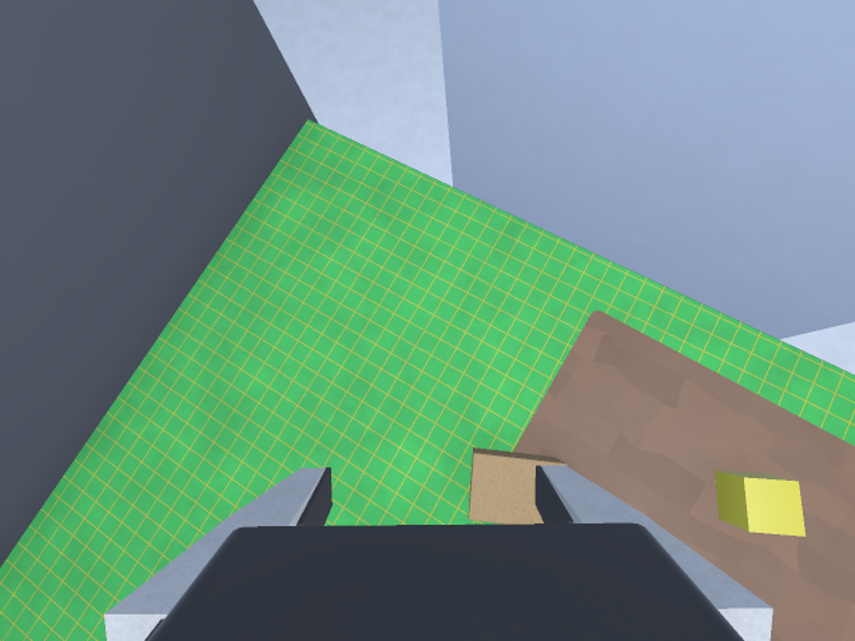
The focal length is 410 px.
For this image, determine the depth of the box @ (505, 486). I need it in centimetres.
roughly 35.5 cm
to point at the cube @ (760, 502) how must the gripper move in left right and up down
I need it in centimetres.
right 27.9 cm / down 12.7 cm
Across and up/down, how far is the box @ (505, 486) from where the TCP is pointing? I need it in centimetres.
right 6.6 cm / down 11.9 cm
